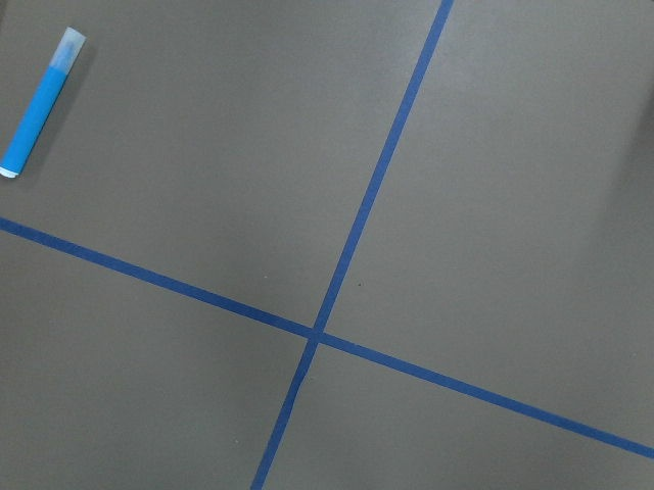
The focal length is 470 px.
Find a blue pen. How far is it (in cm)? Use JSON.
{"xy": [53, 81], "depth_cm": 38.8}
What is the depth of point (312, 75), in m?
0.42
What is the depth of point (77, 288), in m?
0.41
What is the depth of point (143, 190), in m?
0.41
